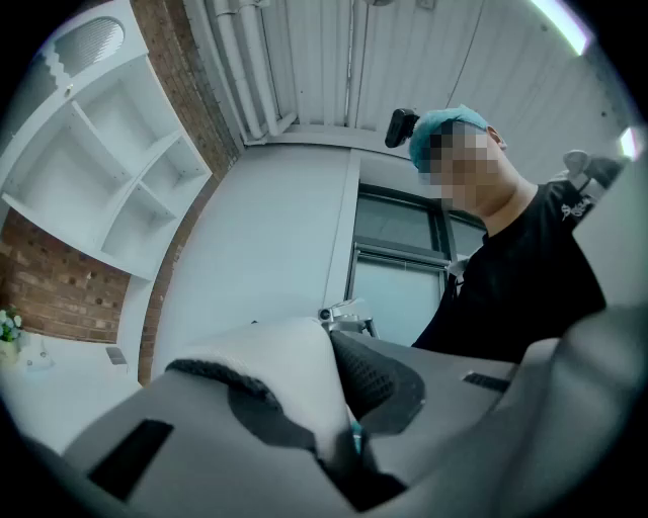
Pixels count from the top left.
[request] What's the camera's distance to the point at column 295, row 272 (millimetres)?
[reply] 810 mm
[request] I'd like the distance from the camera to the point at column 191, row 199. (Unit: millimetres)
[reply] 622 mm
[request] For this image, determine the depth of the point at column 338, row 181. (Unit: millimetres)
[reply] 1072 mm
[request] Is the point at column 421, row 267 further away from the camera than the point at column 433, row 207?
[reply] Nope
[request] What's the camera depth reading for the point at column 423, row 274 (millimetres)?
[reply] 1167 mm
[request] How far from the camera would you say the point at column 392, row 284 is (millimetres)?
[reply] 1132 mm
